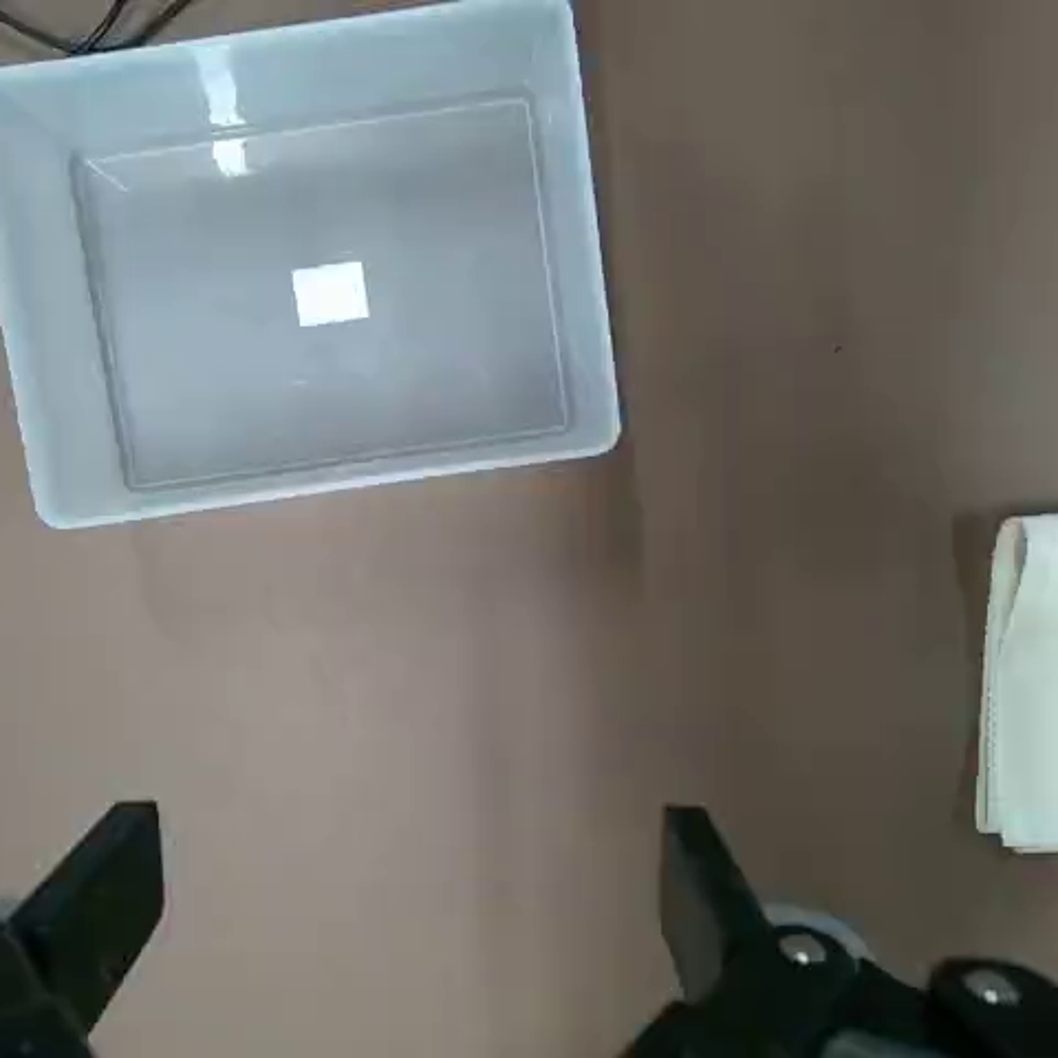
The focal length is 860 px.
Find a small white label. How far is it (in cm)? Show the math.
Position in the image: (333, 287)
Opposite edges: (295, 299), (365, 289)
Size in the image = sqrt((365 - 295)^2 + (299 - 289)^2) = 71 px
Physical size ≈ 4.6 cm
Distance from the camera = focal length * physical size / size in the image = 860 * 4.6 / 71 = 55.7 cm
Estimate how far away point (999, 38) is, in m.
0.531
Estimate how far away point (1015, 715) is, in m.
0.565
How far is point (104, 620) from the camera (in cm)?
57.1
